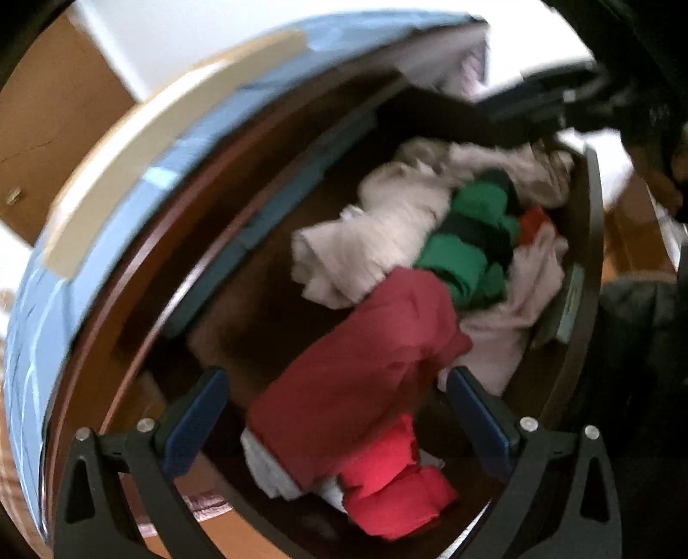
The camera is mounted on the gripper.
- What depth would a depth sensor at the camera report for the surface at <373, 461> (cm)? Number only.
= 13.2
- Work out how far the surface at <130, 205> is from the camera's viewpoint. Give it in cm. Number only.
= 12.7
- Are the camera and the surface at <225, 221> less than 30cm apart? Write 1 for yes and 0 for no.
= 1
